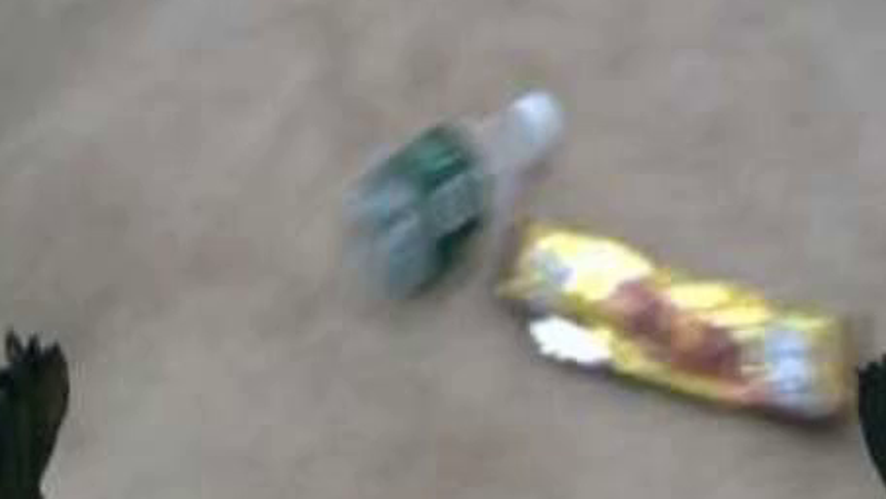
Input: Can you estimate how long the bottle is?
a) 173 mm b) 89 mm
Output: a
